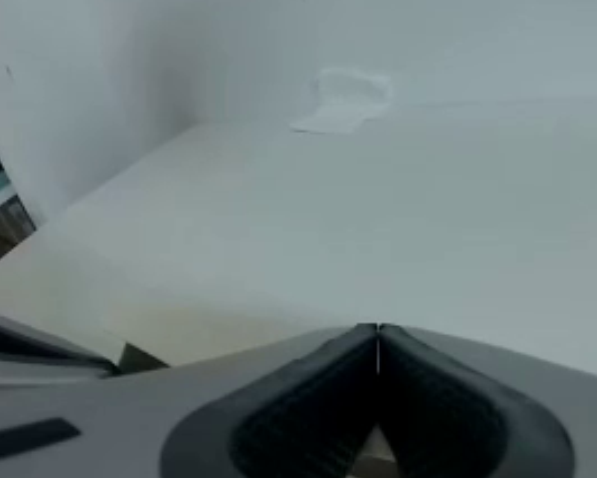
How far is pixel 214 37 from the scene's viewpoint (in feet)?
1.562

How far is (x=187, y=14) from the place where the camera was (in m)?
0.471

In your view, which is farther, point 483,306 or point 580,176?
point 580,176

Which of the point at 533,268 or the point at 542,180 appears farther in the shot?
the point at 542,180

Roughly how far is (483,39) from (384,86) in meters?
0.144

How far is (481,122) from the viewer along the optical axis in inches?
12.71

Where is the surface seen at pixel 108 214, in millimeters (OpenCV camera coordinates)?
(-231, -22, 410)

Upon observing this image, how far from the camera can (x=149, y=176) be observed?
471 mm

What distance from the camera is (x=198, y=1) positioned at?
448mm

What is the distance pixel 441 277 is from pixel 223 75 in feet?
1.558

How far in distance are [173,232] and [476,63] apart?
38.8cm

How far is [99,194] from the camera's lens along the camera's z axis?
47.2 centimetres

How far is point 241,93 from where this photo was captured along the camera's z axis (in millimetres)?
521

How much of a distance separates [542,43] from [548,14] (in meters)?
0.036

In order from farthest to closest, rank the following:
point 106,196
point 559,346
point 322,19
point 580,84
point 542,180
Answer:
point 106,196
point 322,19
point 580,84
point 542,180
point 559,346

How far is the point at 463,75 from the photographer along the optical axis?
0.348 m

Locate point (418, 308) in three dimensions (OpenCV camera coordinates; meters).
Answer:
(0.066, 0.042, 0.188)

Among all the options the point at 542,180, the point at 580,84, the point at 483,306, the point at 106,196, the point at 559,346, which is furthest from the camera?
the point at 106,196

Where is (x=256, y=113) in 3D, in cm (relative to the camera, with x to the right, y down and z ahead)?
(-7.3, -19.9, 53.2)

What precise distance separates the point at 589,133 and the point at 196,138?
21.74 inches

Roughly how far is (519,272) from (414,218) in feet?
0.300

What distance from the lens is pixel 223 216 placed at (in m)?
0.334

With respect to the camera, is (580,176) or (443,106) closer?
(580,176)
